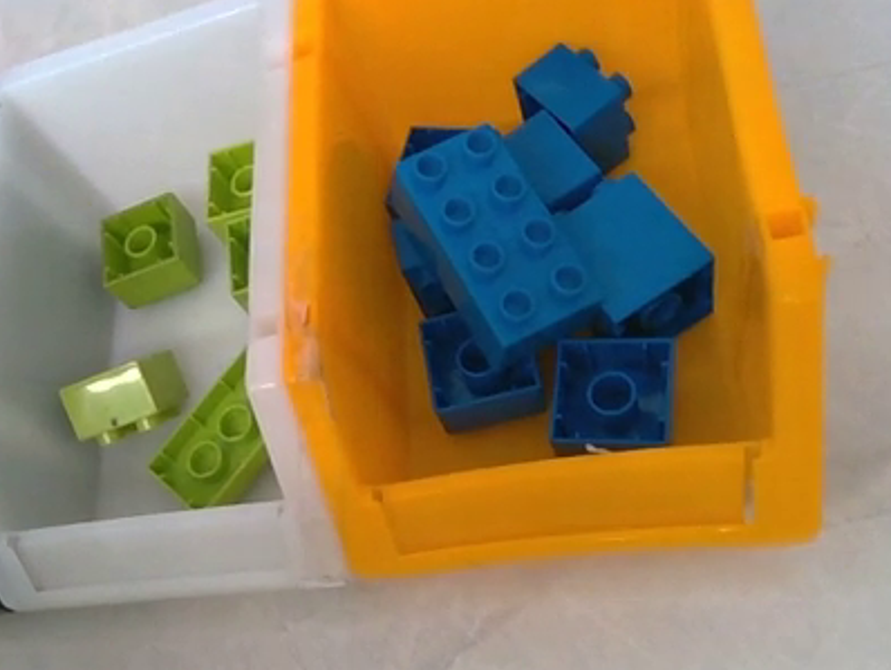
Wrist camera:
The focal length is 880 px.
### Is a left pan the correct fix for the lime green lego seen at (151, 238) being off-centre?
Yes.

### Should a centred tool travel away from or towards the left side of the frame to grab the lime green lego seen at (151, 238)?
Towards.

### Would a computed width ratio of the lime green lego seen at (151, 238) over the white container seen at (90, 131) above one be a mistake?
Yes.

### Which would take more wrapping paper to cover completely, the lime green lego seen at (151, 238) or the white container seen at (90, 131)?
The white container.

